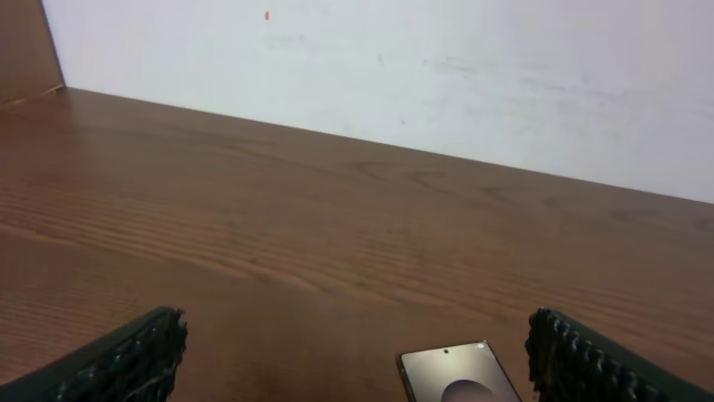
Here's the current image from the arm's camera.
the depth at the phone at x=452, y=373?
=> Its depth is about 0.261 meters.
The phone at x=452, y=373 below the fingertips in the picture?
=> Yes.
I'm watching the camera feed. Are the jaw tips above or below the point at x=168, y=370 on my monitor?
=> The jaw tips appear above the point at x=168, y=370 in the image.
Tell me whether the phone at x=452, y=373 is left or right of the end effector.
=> Hmm, right.
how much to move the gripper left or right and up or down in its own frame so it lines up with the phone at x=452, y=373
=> Move the gripper 0.068 meters to the right and 0.155 meters down.
